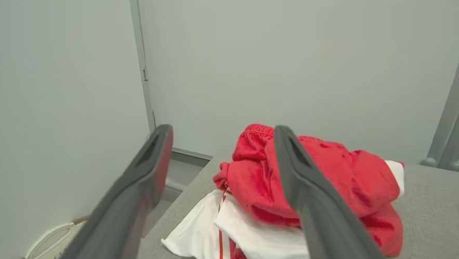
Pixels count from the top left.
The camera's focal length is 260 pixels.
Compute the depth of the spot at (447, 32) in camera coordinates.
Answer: about 60.1 cm
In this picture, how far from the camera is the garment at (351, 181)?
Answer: about 28.1 cm
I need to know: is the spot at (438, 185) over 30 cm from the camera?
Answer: yep
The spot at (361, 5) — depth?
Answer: about 63.9 cm
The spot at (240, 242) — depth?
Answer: about 27.3 cm
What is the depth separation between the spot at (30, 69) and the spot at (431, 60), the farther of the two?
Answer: about 18.0 cm
